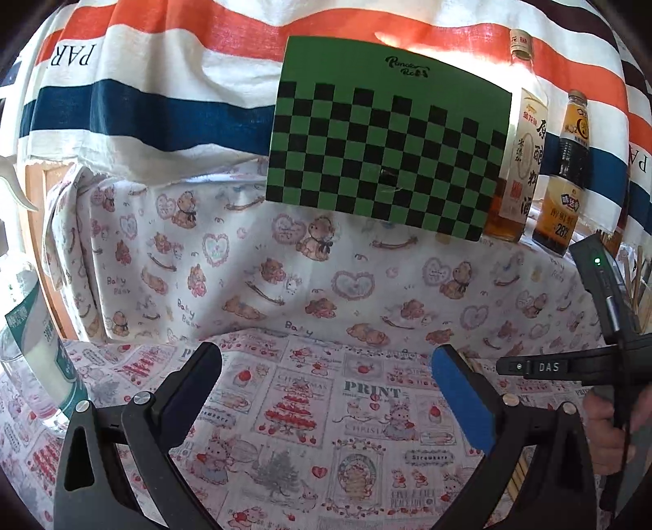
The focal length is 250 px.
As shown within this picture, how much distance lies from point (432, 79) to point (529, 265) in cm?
20.1

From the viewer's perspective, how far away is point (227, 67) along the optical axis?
175mm

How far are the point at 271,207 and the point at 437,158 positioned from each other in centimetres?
13.2

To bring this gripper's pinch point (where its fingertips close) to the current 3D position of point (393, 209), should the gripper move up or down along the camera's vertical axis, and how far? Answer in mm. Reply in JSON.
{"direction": "up", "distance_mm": 80}

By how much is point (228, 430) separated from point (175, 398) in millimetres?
114

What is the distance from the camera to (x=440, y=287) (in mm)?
207

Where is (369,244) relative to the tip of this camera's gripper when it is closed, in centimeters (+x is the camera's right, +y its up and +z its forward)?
(3.7, 5.7, 6.8)

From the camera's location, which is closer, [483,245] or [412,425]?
[412,425]

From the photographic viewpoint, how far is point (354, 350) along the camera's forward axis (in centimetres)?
25.2

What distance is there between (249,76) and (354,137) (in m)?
0.152

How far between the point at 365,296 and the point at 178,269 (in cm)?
19.3

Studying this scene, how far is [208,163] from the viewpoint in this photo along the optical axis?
230 mm

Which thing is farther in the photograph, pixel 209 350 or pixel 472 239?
pixel 472 239

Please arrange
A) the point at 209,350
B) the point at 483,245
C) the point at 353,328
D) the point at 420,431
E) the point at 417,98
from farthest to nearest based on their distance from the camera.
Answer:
the point at 353,328 → the point at 483,245 → the point at 420,431 → the point at 417,98 → the point at 209,350

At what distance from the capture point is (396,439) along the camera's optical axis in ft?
0.522

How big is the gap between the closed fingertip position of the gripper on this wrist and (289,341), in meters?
0.130

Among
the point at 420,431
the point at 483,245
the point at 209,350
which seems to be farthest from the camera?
the point at 483,245

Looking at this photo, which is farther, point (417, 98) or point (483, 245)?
point (483, 245)

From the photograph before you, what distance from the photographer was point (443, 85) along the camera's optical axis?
0.121 metres

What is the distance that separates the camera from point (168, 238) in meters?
0.220

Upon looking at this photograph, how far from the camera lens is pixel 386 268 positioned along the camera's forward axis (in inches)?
8.05

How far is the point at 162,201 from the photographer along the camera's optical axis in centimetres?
20.3

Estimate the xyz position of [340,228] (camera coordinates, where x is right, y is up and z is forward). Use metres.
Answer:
(0.013, 0.034, 0.197)

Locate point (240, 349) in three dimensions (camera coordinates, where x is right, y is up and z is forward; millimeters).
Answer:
(-82, -76, 227)

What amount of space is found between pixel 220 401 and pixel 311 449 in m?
0.081

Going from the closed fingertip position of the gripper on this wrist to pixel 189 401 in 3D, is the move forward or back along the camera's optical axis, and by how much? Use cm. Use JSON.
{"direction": "back", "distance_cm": 5.9}

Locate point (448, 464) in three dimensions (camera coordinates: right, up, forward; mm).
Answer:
(96, -150, 134)
